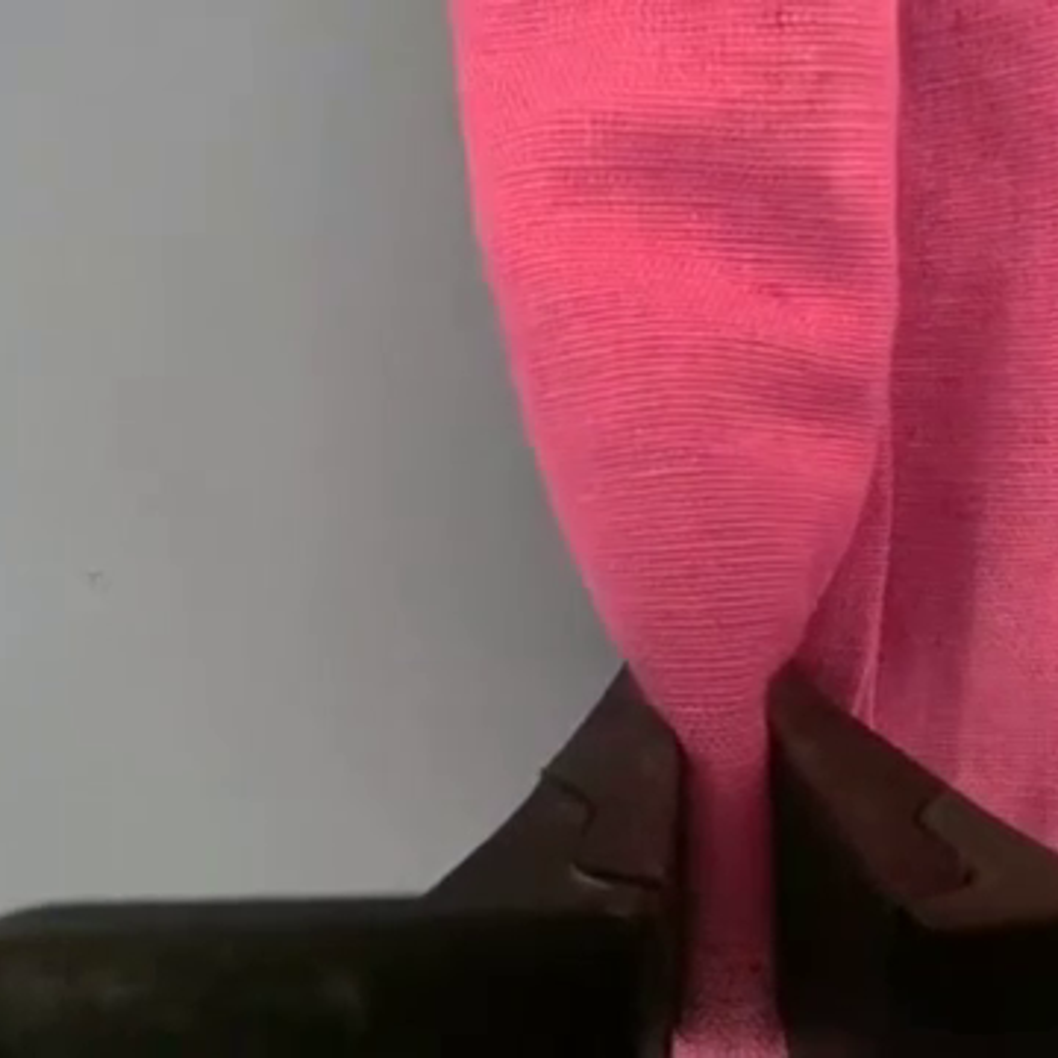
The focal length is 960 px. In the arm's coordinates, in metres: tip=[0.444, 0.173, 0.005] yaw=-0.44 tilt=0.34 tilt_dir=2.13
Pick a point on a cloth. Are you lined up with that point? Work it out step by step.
Cloth: at (1035, 298)
Where the gripper would land: (739, 671)
Error right in the picture ~ 0.032 m
Error up in the picture ~ 0.045 m
Picture right, in the arm's axes = (cos(yaw), sin(yaw)) = (cos(-0.44), sin(-0.44)) = (0.905, -0.426)
Picture up, in the arm's axes = (-sin(yaw), cos(yaw)) = (0.426, 0.905)
Move = error right * picture right + error up * picture up = 0.032 * (0.905, -0.426) + 0.045 * (0.426, 0.905) = (0.048, 0.027) m
Goal = tip + move = (0.444, 0.173) + (0.048, 0.027) = (0.492, 0.200) m
Length of the move = sqrt(0.048**2 + 0.027**2) = 0.055 m
Lined up (within 0.02 m)? 0.055 >= 0.02, so no
